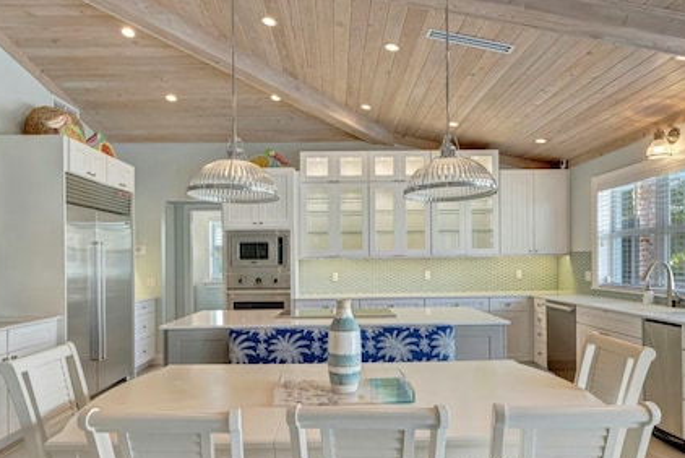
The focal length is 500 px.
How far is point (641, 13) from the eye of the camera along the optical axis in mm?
2689

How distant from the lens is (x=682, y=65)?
315 cm

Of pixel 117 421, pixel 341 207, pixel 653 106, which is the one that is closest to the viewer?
pixel 117 421

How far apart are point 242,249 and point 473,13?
340 centimetres

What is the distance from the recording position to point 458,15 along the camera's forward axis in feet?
9.87

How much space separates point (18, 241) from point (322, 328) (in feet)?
8.57

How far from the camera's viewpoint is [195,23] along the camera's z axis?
4203 mm

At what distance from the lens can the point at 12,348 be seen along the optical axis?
3360mm

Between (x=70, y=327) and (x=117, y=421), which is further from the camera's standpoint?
(x=70, y=327)

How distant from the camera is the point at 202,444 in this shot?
1.17 metres

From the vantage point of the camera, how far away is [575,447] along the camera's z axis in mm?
1179

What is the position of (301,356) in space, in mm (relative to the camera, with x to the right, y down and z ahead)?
(-255, 789, 3028)

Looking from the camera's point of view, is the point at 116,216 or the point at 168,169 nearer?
the point at 116,216

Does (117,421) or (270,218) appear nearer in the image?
(117,421)

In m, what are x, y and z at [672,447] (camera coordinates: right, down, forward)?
(2.19, 1.45, 3.21)

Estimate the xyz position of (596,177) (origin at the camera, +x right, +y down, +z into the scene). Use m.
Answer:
(2.56, -0.50, 5.11)

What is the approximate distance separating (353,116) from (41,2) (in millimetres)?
2876

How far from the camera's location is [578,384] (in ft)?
6.99

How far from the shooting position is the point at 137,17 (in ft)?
13.2

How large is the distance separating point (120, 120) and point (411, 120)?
3340 millimetres

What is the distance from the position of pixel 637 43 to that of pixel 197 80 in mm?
3902

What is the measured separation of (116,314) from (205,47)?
259 centimetres

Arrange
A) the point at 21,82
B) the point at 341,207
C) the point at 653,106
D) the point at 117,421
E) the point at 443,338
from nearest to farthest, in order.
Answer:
the point at 117,421
the point at 443,338
the point at 653,106
the point at 21,82
the point at 341,207
